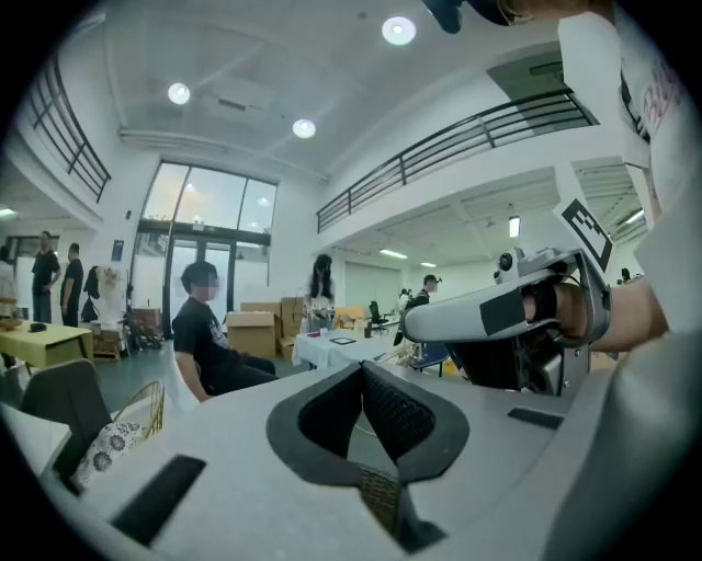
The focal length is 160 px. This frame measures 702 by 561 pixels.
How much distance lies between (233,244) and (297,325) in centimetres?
268.2

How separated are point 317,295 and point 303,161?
4.46 metres

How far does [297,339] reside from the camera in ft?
5.25

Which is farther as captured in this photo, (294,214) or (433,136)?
(294,214)

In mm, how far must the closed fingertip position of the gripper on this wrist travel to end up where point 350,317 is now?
5102

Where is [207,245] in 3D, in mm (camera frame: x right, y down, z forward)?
(-3646, -829, 3191)

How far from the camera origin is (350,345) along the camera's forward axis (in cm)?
131.5

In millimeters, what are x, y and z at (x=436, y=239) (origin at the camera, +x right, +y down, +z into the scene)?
(2091, -1086, 4133)

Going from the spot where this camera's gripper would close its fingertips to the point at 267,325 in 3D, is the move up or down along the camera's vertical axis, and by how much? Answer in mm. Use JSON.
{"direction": "down", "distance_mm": 735}

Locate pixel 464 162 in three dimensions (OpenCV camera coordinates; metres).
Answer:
(1.444, -1.592, 1.737)

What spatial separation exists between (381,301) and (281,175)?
551.7 cm

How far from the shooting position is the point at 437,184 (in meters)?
2.09

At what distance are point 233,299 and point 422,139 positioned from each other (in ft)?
17.30

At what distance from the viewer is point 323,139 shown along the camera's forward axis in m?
3.52

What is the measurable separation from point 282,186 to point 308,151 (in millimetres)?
1259

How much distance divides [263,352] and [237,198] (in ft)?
12.98

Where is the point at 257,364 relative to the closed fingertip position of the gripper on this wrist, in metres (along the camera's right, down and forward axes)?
(-0.812, 0.625, 1.016)

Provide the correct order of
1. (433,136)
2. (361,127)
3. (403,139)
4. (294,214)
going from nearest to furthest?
(433,136) → (403,139) → (361,127) → (294,214)

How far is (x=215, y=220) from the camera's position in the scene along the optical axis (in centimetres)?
326.7

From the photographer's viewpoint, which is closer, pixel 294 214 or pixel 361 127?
pixel 361 127

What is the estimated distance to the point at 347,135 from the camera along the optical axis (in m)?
3.42

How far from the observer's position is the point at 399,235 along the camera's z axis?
400.3 centimetres

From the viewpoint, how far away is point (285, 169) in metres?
4.21

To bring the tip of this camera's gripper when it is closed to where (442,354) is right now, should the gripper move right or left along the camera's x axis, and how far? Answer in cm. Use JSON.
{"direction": "right", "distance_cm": 82.4}

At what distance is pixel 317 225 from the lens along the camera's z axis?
4.88 metres

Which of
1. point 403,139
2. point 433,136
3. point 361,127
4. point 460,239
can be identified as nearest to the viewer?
point 433,136
